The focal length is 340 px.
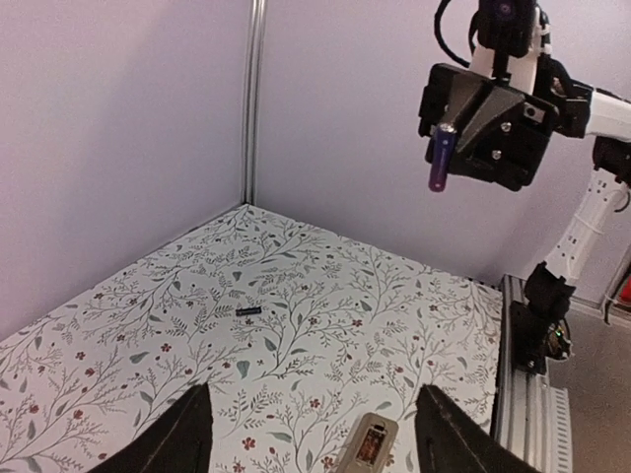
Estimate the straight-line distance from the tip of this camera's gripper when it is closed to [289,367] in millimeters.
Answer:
395

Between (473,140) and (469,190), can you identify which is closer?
(473,140)

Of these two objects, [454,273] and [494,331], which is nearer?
[494,331]

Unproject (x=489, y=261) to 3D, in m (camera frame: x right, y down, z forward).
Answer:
(0.421, 0.070, 0.727)

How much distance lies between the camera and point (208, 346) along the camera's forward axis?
475 millimetres

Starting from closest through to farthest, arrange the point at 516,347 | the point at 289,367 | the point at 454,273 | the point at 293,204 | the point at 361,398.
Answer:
the point at 361,398 → the point at 289,367 → the point at 516,347 → the point at 454,273 → the point at 293,204

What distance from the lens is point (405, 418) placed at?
0.393m

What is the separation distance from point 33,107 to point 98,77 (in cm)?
13.0

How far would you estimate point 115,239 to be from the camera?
59.8 centimetres

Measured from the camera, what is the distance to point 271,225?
831mm

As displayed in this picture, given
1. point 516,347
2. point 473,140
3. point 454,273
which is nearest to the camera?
point 473,140

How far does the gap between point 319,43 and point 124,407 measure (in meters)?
0.811

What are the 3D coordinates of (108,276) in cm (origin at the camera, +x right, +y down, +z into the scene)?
(-41.9, 9.1, 60.0)

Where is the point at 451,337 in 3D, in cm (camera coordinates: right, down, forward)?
(24.2, 18.4, 53.6)

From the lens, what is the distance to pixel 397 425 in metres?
0.367

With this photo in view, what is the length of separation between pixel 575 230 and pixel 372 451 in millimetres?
454

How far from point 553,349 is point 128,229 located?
87.1cm

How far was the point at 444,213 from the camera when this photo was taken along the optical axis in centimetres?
74.0

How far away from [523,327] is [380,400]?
31.7cm

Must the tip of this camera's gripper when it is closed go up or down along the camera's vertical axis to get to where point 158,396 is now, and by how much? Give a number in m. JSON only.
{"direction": "down", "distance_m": 0.168}

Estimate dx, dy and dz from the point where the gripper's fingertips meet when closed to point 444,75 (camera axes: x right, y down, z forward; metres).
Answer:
(0.093, -0.163, 0.116)

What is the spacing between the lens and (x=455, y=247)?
75.6 cm

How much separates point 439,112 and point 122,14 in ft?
1.838

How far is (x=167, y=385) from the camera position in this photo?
39.9cm

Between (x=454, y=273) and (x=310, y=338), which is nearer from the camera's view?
(x=310, y=338)

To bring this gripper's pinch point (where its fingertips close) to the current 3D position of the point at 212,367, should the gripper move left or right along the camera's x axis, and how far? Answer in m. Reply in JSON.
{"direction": "left", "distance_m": 0.144}

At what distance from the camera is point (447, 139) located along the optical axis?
0.158m
